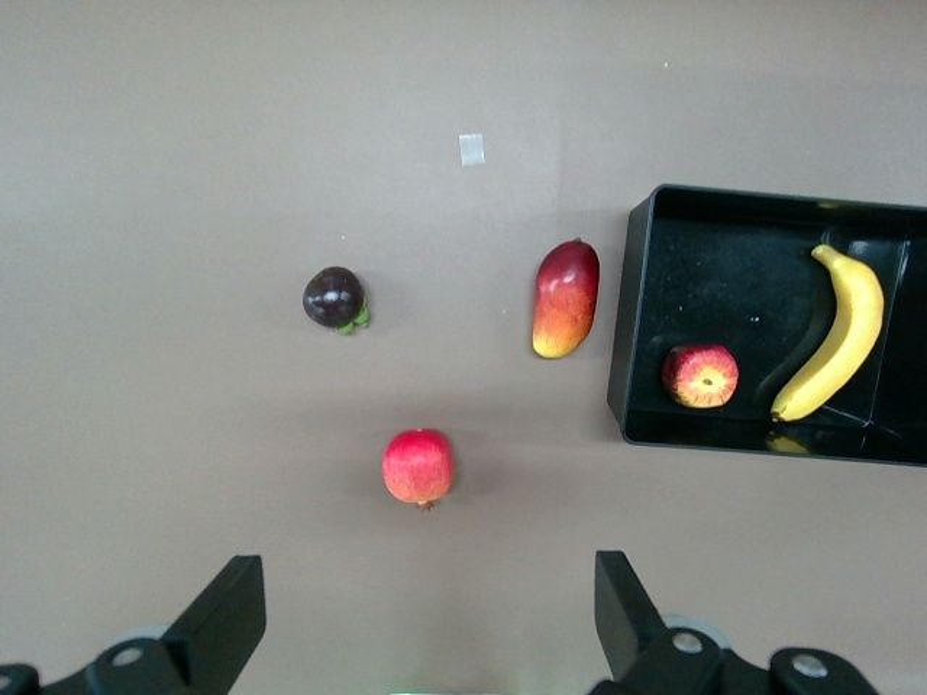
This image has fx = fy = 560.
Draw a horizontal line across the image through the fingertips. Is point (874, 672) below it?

yes

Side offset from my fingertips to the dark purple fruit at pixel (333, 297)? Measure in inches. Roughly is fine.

left by 5 inches

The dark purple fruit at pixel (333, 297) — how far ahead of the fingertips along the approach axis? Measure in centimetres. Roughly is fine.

40 centimetres

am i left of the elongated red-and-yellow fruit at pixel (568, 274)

yes

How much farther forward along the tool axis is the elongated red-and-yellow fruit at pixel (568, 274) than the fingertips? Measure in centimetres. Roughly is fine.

39 centimetres

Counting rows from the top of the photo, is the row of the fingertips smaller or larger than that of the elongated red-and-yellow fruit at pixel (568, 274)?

larger

